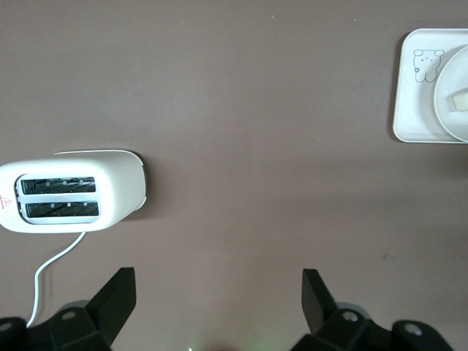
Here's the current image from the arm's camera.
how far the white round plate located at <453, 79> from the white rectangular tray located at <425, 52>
Best guess: 8.0 cm.
